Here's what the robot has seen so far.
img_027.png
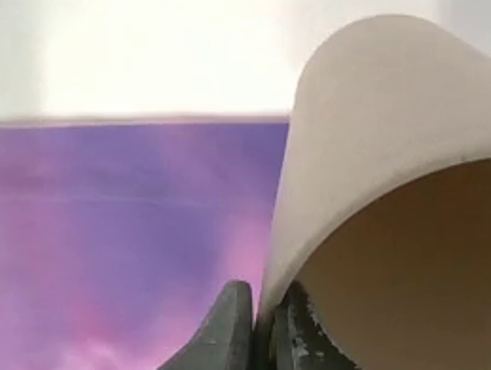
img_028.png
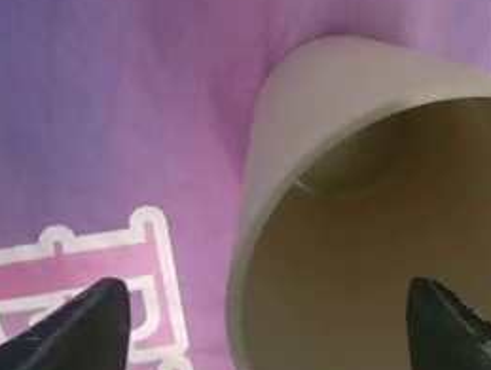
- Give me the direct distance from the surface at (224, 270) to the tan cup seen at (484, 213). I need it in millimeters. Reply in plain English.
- The surface at (224, 270) and the tan cup seen at (484, 213) sit about 101 mm from each other.
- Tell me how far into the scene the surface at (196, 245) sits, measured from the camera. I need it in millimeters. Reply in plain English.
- From where the picture was taken, the surface at (196, 245) is about 267 mm away.
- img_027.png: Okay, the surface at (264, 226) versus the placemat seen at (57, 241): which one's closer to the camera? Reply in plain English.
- Between the placemat seen at (57, 241) and the surface at (264, 226), the nearer to the camera turns out to be the surface at (264, 226).
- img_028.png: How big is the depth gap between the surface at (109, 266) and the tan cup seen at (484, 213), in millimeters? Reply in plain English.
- Along the optical axis, the surface at (109, 266) is offset behind the tan cup seen at (484, 213) by 58 mm.
